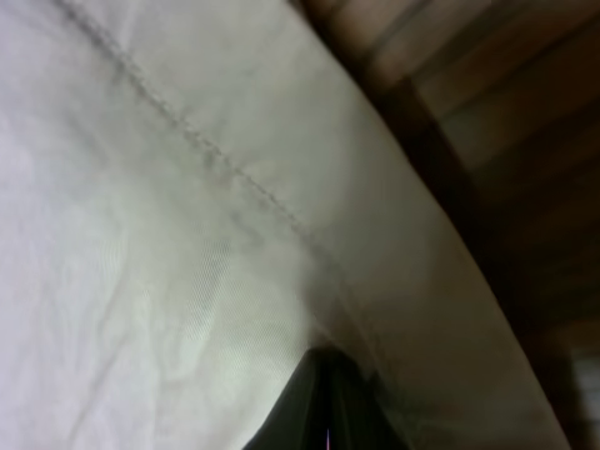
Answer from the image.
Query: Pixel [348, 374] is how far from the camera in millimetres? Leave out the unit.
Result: 78
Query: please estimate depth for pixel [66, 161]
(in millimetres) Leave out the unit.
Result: 111
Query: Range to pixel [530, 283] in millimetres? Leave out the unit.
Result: 69
